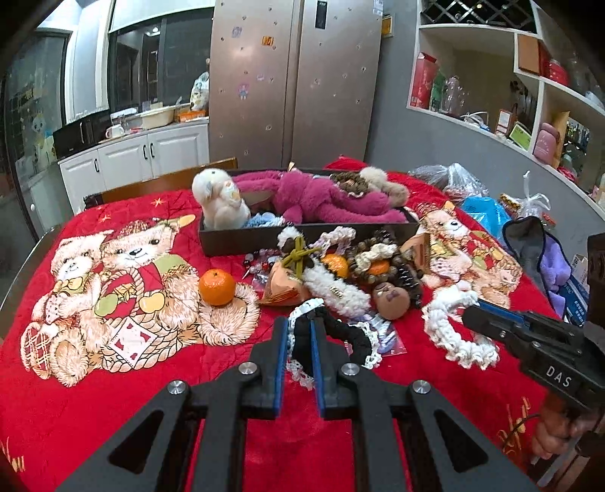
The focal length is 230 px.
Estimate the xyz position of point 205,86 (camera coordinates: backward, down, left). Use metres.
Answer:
(-1.172, -1.200, 0.637)

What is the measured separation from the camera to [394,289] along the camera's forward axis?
0.722ft

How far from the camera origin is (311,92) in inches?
38.23

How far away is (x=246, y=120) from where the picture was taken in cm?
100.7

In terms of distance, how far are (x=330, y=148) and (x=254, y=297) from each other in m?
1.21

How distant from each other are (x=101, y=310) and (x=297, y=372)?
0.804 feet

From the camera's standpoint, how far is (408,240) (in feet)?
0.98

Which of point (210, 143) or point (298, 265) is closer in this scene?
point (298, 265)

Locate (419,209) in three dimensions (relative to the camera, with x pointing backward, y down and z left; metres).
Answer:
(-0.434, -0.109, -0.258)

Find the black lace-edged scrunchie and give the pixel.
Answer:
[340,333]

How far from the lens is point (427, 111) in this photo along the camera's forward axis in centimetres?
78.8

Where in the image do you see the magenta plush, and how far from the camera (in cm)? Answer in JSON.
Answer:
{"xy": [332, 197], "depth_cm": 32.5}

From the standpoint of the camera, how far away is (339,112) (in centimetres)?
107.3

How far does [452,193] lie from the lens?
513 mm

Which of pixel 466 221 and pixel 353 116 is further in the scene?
pixel 353 116

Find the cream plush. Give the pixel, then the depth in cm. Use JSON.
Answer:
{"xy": [219, 201], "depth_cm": 26.2}

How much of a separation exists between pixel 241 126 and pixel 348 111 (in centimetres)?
59.0

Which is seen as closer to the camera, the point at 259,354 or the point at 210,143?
the point at 259,354

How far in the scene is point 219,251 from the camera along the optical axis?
0.930 feet

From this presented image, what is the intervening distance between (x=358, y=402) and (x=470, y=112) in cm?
116.1
